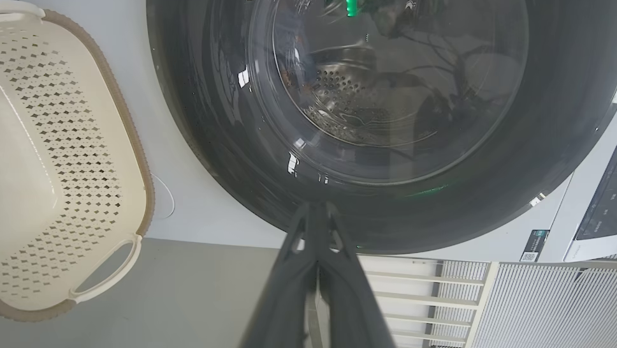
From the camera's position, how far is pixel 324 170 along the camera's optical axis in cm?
40.3

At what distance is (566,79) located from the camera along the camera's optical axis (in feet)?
0.893

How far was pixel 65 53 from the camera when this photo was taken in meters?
0.355

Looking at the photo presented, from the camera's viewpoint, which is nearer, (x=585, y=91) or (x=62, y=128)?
(x=585, y=91)

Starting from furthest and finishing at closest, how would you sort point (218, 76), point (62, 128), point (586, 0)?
point (62, 128) > point (218, 76) > point (586, 0)

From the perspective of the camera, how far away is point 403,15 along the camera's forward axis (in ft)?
1.023

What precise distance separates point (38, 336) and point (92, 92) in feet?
1.086

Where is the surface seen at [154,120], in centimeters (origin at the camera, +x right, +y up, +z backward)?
(-20.9, 7.3, -43.0)

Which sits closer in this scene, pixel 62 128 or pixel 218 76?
pixel 218 76

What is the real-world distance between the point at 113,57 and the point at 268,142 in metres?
0.219

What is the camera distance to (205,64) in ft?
1.088

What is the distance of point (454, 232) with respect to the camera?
0.381 meters

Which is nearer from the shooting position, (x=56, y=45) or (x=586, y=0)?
(x=586, y=0)

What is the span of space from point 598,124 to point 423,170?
17.5cm

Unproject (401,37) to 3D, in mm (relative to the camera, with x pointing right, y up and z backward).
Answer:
(101, 148, -326)

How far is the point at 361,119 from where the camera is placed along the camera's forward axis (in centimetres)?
38.4

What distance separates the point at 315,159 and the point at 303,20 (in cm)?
16.8

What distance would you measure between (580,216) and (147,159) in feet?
1.988

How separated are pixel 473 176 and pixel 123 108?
0.442 meters

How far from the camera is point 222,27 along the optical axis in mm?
316

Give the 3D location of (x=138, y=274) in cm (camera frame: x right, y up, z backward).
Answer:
(-31.3, -18.6, -60.0)

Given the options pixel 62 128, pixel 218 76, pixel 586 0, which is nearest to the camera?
pixel 586 0

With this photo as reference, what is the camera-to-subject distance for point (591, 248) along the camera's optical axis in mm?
415
